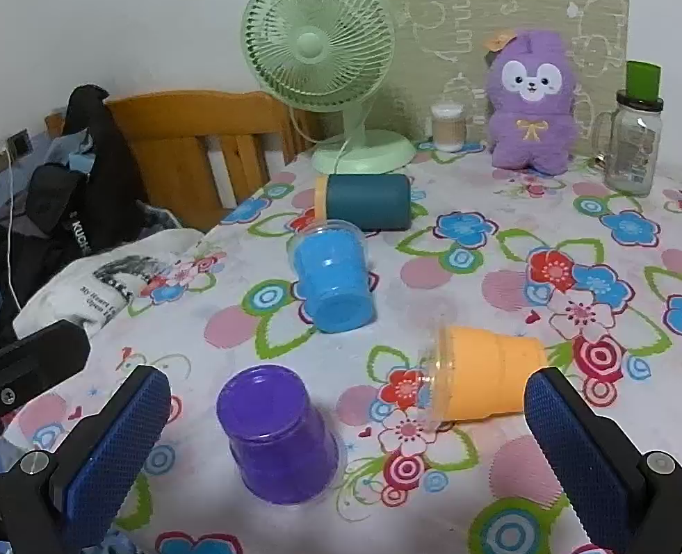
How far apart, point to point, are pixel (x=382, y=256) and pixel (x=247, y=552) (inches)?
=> approximately 12.9 inches
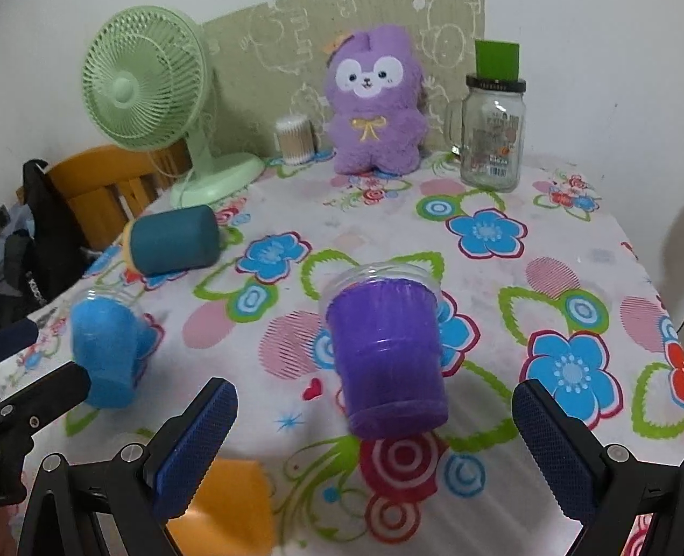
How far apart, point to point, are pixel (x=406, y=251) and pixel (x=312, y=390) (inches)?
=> approximately 6.2 inches
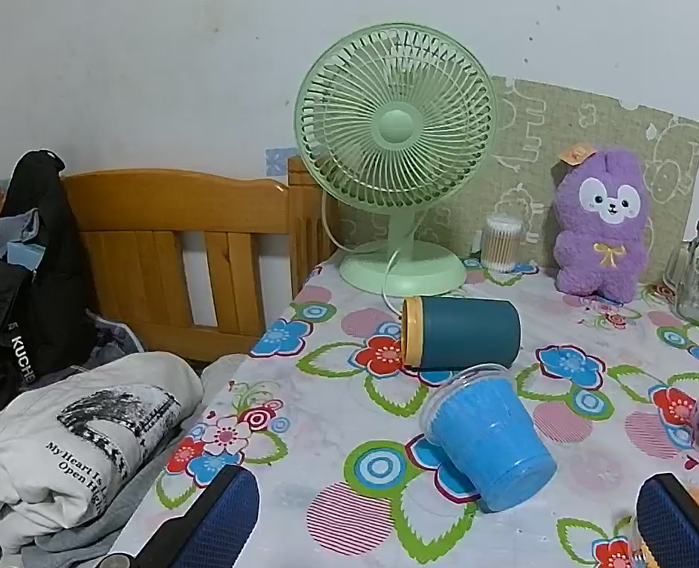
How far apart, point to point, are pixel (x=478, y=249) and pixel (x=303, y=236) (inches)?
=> approximately 10.8 inches
